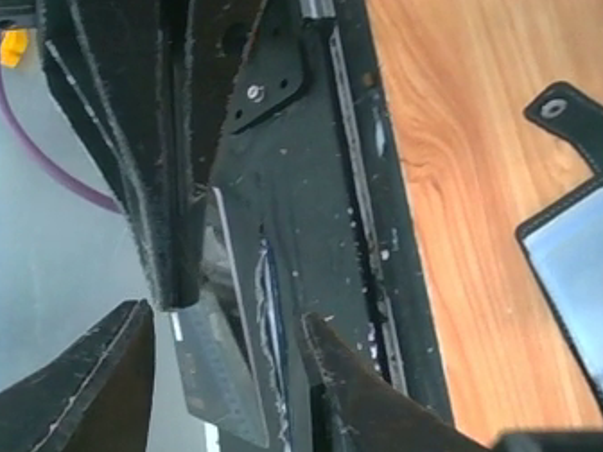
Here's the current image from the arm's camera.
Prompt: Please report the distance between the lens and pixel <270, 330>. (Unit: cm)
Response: Roughly 43.5 cm

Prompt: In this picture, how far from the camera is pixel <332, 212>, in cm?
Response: Roughly 42.8 cm

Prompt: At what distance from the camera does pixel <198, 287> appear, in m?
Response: Roughly 0.210 m

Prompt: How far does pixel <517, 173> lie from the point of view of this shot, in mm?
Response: Roughly 357 mm

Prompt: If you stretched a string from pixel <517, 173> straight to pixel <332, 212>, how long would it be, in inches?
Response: Roughly 4.3 in

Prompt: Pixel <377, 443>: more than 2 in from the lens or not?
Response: Yes

